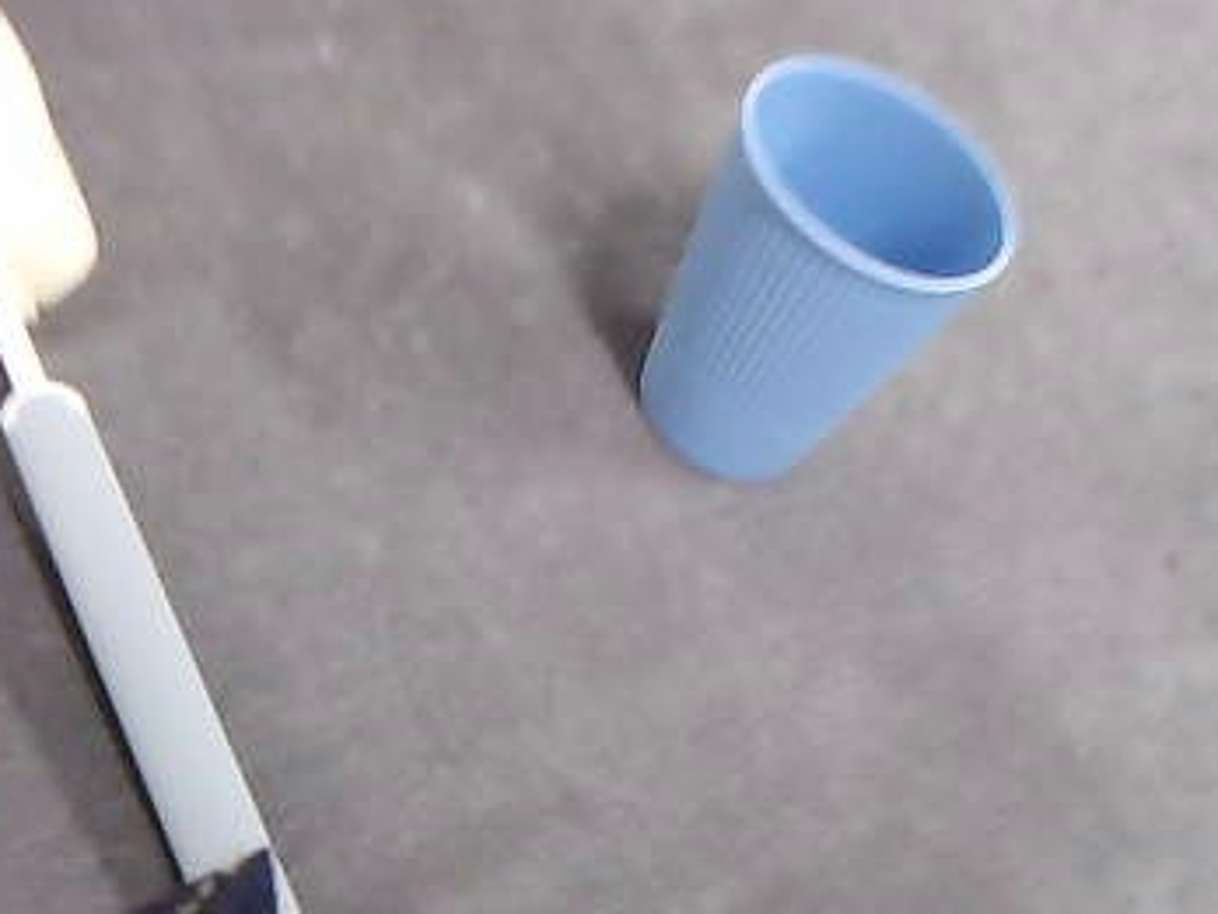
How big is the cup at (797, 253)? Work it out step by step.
Physical span: about 12.0 cm
Edges: (645, 406), (942, 109)
Span in the image = sqrt((942 - 645)^2 + (406 - 109)^2) = 420 px
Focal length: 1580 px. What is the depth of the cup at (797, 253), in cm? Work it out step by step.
Depth = focal length * physical span / span in the image = 1580 * 12.0 / 420 = 45.1 cm
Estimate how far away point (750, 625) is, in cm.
45.2
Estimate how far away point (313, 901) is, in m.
0.351
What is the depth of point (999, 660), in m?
0.491
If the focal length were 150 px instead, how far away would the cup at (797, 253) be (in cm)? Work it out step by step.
Depth = focal length * physical span / span in the image = 150 * 12.0 / 420 = 4.3 cm
